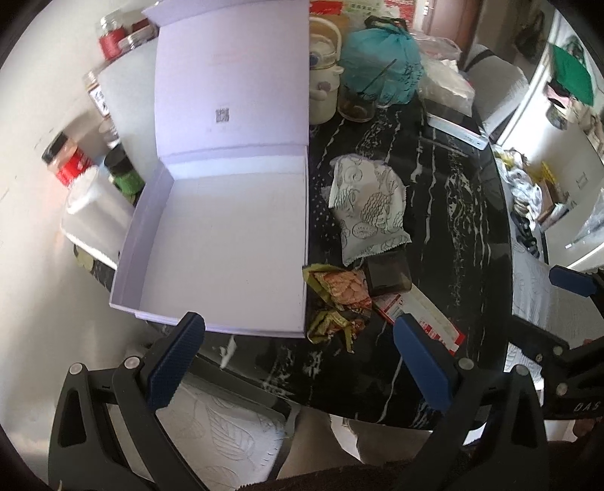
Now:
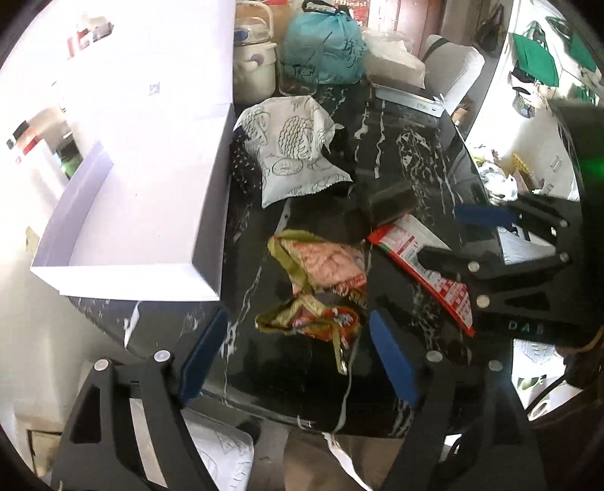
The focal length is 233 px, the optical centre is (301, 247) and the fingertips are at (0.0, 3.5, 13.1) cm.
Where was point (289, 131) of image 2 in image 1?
[372, 204]
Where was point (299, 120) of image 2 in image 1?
[381, 196]
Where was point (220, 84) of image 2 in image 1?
[295, 120]
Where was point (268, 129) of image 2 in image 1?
[356, 202]
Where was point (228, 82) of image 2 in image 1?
[305, 121]
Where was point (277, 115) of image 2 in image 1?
[365, 192]
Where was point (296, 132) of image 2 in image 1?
[378, 206]
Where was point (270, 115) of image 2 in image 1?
[360, 192]
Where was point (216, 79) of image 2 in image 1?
[291, 114]
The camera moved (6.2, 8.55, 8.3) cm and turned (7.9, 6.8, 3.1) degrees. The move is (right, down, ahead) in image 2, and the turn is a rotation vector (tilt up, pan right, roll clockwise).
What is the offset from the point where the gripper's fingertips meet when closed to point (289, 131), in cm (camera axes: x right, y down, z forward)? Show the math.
Same point in image 1: (372, 204)
Lens distortion: small
Without the rotation = (372, 204) rotated by (-7.9, -6.8, -3.1) degrees = (340, 234)
Shift in y = 234 - 131 = 103 px
Pixels from centre = 234 - 247 = -13 px
Depth = (focal length × move down - pixels from centre × move ahead) / shift = (233 × 8.55 - (-13) × 8.3) / 103 = (1992.15 - (-107.9)) / 103 = 2100.05 / 103 = 20.4 cm
Right of the camera ≈ -1.1 cm
Down from the camera ≈ -11.2 cm
From the fingertips = (right, down, depth) - fingertips = (-1.1, -11.2, 20.4) - (0.0, 3.5, 13.1) = (-1.1, -14.7, 7.3) cm
Between the fingers? no
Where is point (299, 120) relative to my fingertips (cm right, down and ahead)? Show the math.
Same point in image 1: (381, 196)
Lens distortion: too large to triangulate
Depth by eye ≈ 19.4 cm
Right of the camera ≈ -0.2 cm
Down from the camera ≈ -11.8 cm
From the fingertips = (right, down, depth) - fingertips = (-0.2, -11.8, 19.4) - (0.0, 3.5, 13.1) = (-0.2, -15.3, 6.3) cm
Between the fingers? no
